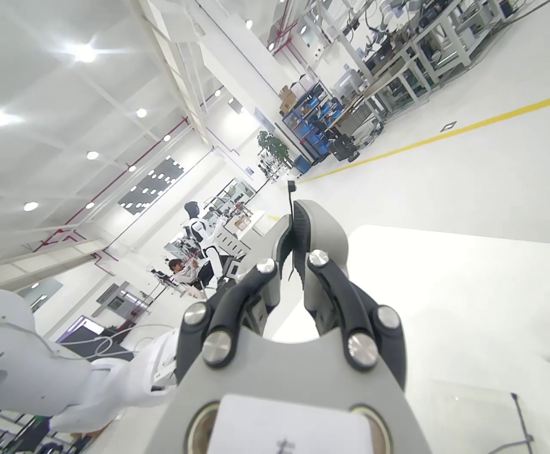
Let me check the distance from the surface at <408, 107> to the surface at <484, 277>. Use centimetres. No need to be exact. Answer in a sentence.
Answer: It comes to 397 centimetres.
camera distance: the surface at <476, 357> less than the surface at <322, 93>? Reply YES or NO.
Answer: YES
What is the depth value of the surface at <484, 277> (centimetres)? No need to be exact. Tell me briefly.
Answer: 36 centimetres or so.
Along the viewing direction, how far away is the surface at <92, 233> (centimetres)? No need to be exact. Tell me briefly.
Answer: 669 centimetres from the camera.
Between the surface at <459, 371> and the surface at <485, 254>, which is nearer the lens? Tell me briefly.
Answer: Looks like the surface at <459, 371>.
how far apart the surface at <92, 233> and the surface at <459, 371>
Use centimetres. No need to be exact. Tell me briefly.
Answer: Close to 965 centimetres.
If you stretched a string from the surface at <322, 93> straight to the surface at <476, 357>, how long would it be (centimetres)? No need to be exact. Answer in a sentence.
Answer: I get 612 centimetres.
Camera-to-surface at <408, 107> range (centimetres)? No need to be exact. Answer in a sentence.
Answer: I'd estimate 336 centimetres.
